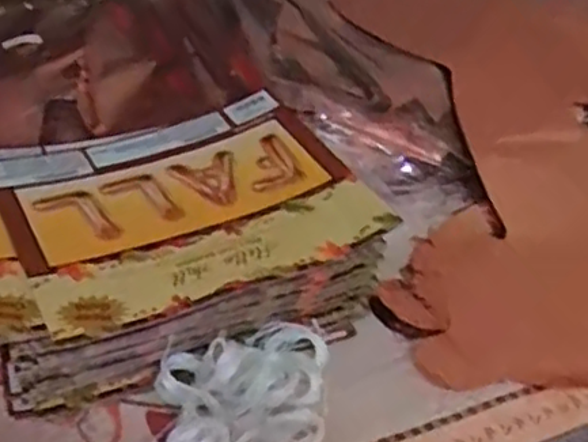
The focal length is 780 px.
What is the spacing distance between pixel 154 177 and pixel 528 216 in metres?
0.260

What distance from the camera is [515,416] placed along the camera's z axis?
42.8 centimetres

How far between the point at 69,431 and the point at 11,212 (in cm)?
13.1

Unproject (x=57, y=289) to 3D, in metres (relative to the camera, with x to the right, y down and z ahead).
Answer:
(-0.117, 0.033, 0.386)

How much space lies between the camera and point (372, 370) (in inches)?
17.57

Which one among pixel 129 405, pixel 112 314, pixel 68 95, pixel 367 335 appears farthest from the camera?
pixel 68 95

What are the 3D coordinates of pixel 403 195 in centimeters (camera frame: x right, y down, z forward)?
(7.9, -1.9, 56.2)

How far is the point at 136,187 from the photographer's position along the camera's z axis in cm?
46.0

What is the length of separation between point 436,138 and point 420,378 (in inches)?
7.43

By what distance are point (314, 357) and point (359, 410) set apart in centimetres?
3.7

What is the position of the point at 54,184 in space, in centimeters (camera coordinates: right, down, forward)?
(-13.9, -2.1, 45.5)

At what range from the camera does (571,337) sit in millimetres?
485

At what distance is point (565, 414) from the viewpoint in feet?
1.413

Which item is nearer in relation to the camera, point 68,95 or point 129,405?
point 129,405

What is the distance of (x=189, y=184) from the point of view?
1.508 feet

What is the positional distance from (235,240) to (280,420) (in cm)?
9.9

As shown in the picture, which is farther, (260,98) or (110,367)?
(260,98)

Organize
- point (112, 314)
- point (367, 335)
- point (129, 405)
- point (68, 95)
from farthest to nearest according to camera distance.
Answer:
point (68, 95)
point (367, 335)
point (129, 405)
point (112, 314)

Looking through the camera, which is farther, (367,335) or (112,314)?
(367,335)

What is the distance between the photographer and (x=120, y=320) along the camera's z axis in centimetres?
37.2

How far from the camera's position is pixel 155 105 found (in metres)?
0.596

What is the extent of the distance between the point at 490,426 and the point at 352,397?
3.00 inches

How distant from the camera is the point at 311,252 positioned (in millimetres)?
425
